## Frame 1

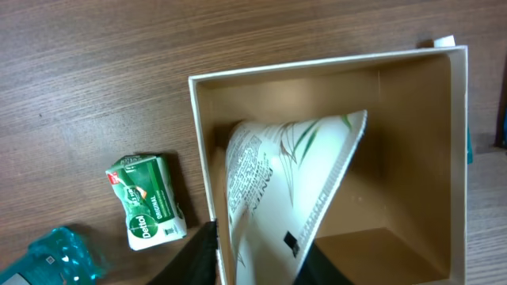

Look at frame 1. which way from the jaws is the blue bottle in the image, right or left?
Left
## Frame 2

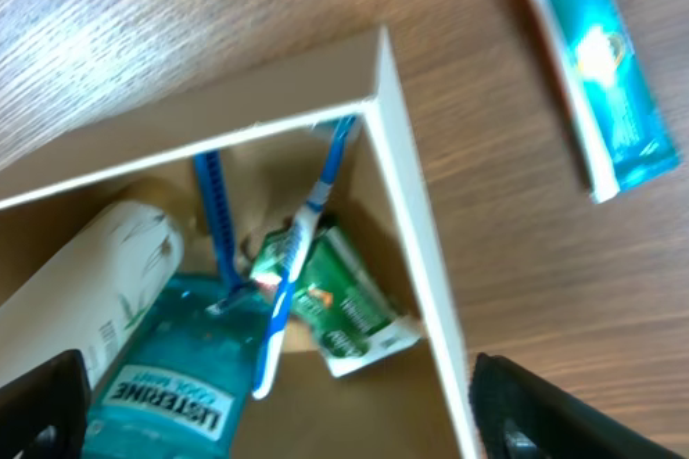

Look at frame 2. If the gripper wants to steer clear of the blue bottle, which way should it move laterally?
Right
